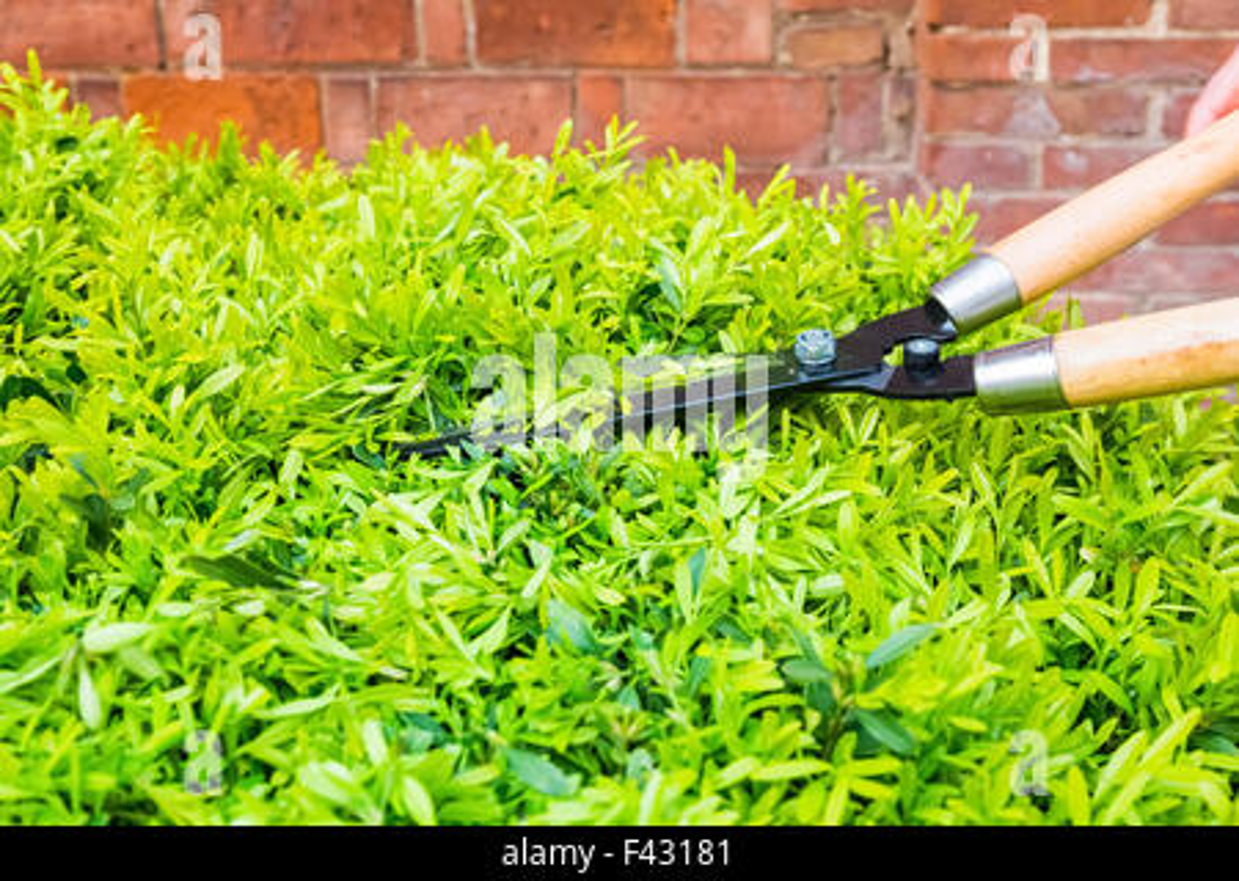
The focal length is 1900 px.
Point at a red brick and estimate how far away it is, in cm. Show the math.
Position in the image: (1036, 111)
Opposite edges: (926, 108), (1146, 111)
Size in the image = √((1146 - 926)² + (111 - 108)²) = 220 px
Real size ≈ 19.7 cm
Depth = focal length · real size / size in the image = 1900 · 19.7 / 220 = 170.1 cm
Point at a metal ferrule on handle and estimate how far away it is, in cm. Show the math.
Position in the image: (978, 293)
Opposite edges: (934, 301), (1014, 282)
Size in the image = √((1014 - 934)² + (301 - 282)²) = 82 px
Real size ≈ 4.4 cm
Depth = focal length · real size / size in the image = 1900 · 4.4 / 82 = 102.0 cm
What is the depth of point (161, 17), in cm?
174.5
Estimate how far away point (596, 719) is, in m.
0.85
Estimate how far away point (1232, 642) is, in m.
0.87
